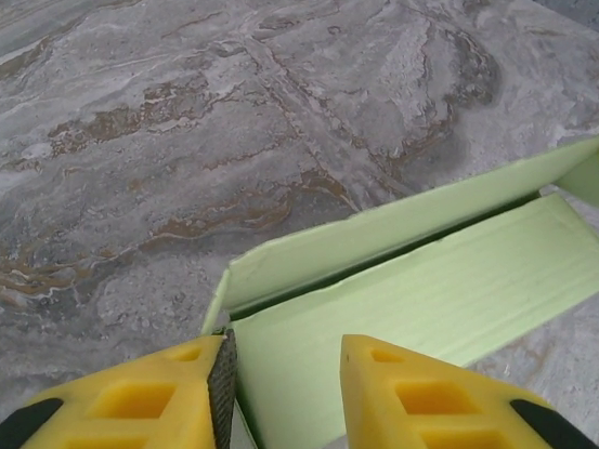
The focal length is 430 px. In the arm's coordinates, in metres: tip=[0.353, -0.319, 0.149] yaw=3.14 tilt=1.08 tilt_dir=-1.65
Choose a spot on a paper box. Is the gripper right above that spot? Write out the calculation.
Paper box: at (445, 273)
Where the gripper would land: (272, 382)
Gap right in the picture ≈ 0.056 m
Gap up in the picture ≈ 0.035 m
Picture right, in the arm's axes = (cos(yaw), sin(yaw)) = (cos(3.14), sin(3.14)) = (-1.000, 0.002)
Picture up, in the arm's axes = (-sin(yaw), cos(yaw)) = (-0.002, -1.000)
Move = gap right * picture right + gap up * picture up = 0.056 * (-1.000, 0.002) + 0.035 * (-0.002, -1.000) = (-0.056, -0.035) m
New position = tip + move = (0.353, -0.319) + (-0.056, -0.035) = (0.297, -0.354) m
Distance to move = sqrt((-0.056)^2 + (-0.035)^2) = 0.066 m
Lined up (within 0.02 m)? 0.066 >= 0.02, so no
